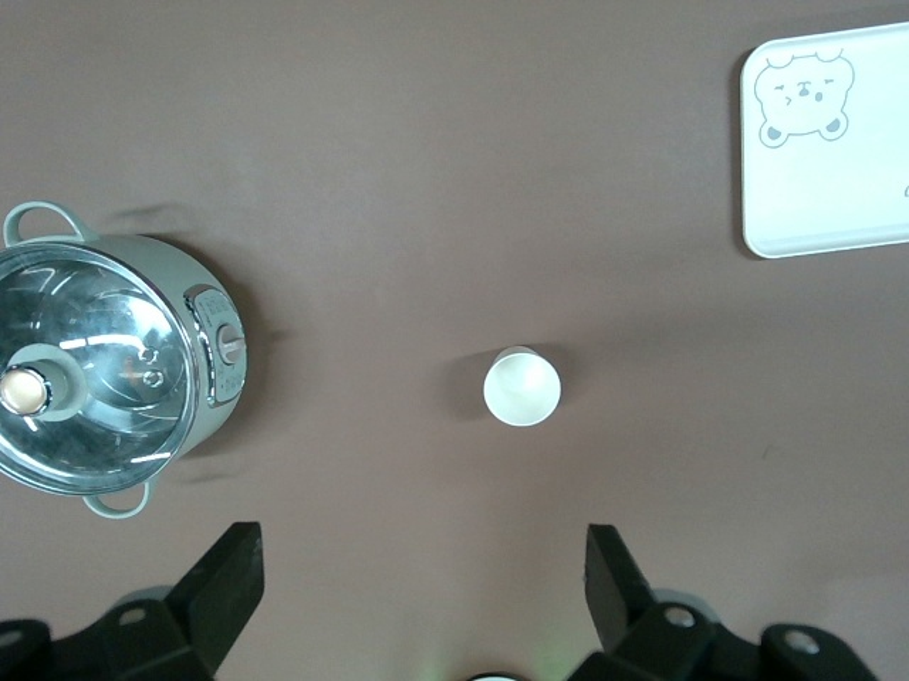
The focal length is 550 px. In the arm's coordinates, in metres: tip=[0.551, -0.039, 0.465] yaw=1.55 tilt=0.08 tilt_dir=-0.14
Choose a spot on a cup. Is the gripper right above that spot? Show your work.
Cup: at (521, 386)
Spot straight below the gripper: (453, 330)
Error right in the picture ≈ 0.069 m
Error up in the picture ≈ -0.047 m
Picture right, in the arm's axes = (cos(yaw), sin(yaw)) = (cos(1.55), sin(1.55)) = (0.021, 1.000)
Picture up, in the arm's axes = (-sin(yaw), cos(yaw)) = (-1.000, 0.021)
Move = error right × picture right + error up × picture up = 0.069 × (0.021, 1.000) + (-0.047) × (-1.000, 0.021) = (0.048, 0.068) m
Goal = tip + move = (0.551, -0.039) + (0.048, 0.068) = (0.599, 0.029) m
Distance to move = √(0.048² + 0.068²) = 0.083 m
Lined up (within 0.02 m)? 0.083 ≥ 0.02, so no
